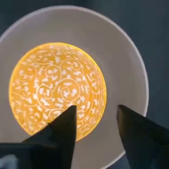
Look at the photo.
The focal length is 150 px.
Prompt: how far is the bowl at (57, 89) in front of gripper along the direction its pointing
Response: 8.1 cm

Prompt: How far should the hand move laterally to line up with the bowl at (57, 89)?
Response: 4.1 cm left

